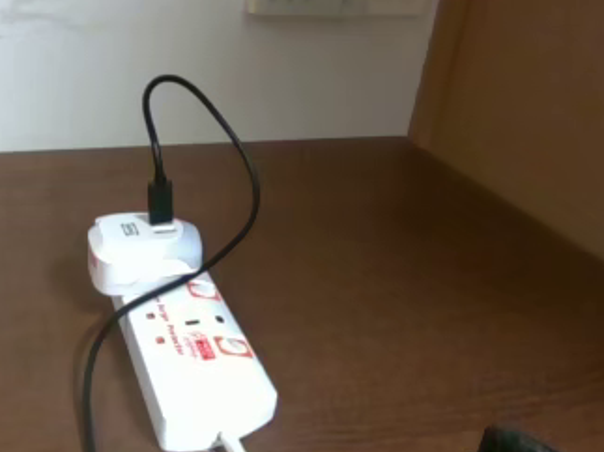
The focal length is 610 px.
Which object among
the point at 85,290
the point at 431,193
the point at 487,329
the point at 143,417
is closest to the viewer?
the point at 143,417

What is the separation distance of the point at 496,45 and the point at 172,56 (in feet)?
1.092

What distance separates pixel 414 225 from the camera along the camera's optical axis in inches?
22.73

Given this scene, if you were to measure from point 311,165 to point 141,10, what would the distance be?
0.236m

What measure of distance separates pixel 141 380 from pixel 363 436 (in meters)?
0.123

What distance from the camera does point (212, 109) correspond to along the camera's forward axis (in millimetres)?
613

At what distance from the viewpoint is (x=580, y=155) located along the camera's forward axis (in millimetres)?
601

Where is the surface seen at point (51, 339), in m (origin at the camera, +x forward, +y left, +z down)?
(0.349, 0.152, 0.069)

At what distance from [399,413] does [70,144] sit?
0.419 metres

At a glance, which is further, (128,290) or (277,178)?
(277,178)

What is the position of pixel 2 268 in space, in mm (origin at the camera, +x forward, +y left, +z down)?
(400, 211, 30)

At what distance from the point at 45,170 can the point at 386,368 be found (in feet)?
1.177

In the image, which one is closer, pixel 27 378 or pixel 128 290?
pixel 27 378

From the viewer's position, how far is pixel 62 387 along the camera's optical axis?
0.318 meters

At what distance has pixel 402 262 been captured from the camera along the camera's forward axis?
514 mm

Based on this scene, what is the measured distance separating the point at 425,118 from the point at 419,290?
342mm

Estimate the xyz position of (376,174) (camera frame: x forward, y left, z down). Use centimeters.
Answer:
(66.8, -7.5, -5.4)

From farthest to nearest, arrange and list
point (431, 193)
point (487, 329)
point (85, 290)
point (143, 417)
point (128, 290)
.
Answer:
point (431, 193)
point (487, 329)
point (85, 290)
point (128, 290)
point (143, 417)

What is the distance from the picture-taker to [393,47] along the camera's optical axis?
2.378 feet

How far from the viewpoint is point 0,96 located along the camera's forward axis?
0.536 m

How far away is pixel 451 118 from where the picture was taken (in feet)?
2.404

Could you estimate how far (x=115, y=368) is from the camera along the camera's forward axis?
0.340 metres

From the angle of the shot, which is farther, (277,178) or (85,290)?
(277,178)
